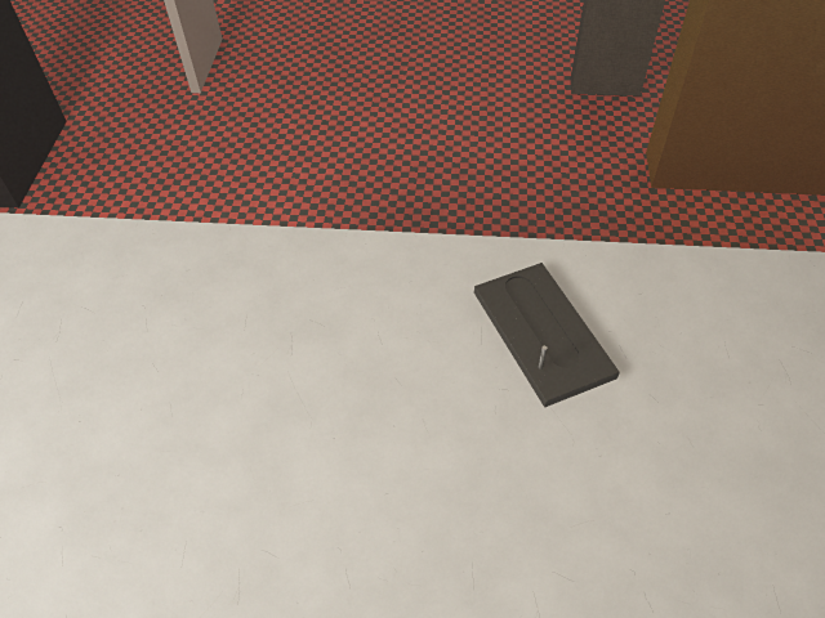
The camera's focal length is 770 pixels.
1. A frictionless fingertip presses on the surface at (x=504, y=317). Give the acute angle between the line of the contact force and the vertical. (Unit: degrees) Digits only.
1
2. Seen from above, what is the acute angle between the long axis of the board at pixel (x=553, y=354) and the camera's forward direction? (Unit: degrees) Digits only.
22
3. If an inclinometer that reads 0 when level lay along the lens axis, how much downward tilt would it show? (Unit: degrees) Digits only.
52
